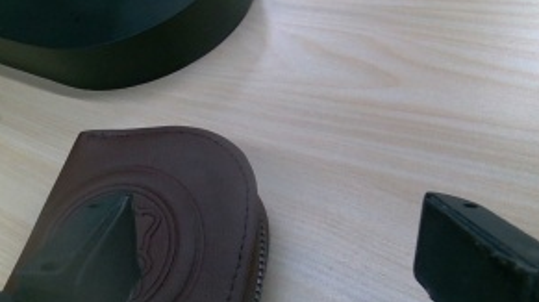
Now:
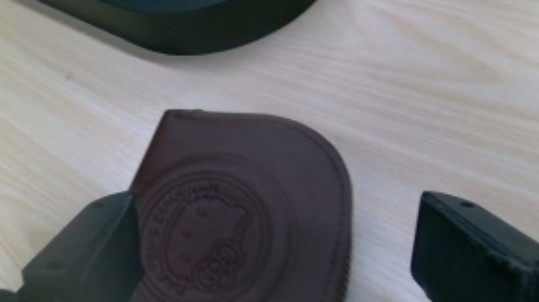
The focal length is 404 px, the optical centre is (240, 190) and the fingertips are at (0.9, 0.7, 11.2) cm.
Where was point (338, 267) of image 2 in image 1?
[244, 262]
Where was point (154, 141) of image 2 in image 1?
[67, 163]
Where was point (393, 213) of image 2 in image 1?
[310, 213]
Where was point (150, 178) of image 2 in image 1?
[62, 198]
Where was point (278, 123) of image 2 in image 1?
[186, 132]
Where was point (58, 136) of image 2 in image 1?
out of view
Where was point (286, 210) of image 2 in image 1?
[193, 212]
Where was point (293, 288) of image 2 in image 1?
[200, 287]
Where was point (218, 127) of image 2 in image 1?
[129, 142]
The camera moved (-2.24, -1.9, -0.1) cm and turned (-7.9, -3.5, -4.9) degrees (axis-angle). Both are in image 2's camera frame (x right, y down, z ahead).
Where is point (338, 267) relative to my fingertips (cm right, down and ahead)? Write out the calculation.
Match in image 1: (244, 262)
Lens distortion: small
With the camera's turn undone = (244, 262) rotated by (7.9, 3.5, 4.9) degrees = (265, 207)
Disparity in x = 265 − 338 = -73 px
Pixels from centre = 265 − 240 = 25 px
Depth = (focal length × move right − pixels from centre × move ahead) ÷ disparity = (404 × (-2.24) − 25 × (-0.1)) ÷ (-73) = (-904.96 − (-2.5)) ÷ (-73) = -902.46 ÷ (-73) = 12.4 cm
Right of the camera = (x − centre x) × depth ÷ focal length = (338 − 240) × 12.4 ÷ 404 = 3.0 cm
Down from the camera = (y − centre y) × depth ÷ focal length = (267 − 190) × 12.4 ÷ 404 = 2.4 cm
From the fingertips = (right, down, depth) − fingertips = (3.0, 2.4, 12.4) − (0.9, 0.7, 11.2) = (2.1, 1.7, 1.2) cm
Between the fingers? no
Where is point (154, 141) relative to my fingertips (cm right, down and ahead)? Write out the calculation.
Match in image 1: (67, 163)
Lens distortion: small
With the camera's turn undone = (67, 163) rotated by (7.9, 3.5, 4.9) degrees = (97, 94)
Disparity in x = 97 − 154 = -57 px
Pixels from centre = 97 − 240 = -143 px
Depth = (focal length × move right − pixels from centre × move ahead) ÷ disparity = (404 × (-2.24) − (-143) × (-0.1)) ÷ (-57) = (-904.96 − 14.3) ÷ (-57) = -919.26 ÷ (-57) = 16.1 cm
Right of the camera = (x − centre x) × depth ÷ focal length = (154 − 240) × 16.1 ÷ 404 = -3.4 cm
Down from the camera = (y − centre y) × depth ÷ focal length = (141 − 190) × 16.1 ÷ 404 = -2.0 cm
From the fingertips = (right, down, depth) − fingertips = (-3.4, -2.0, 16.1) − (0.9, 0.7, 11.2) = (-4.3, -2.7, 4.9) cm
Between the fingers? no
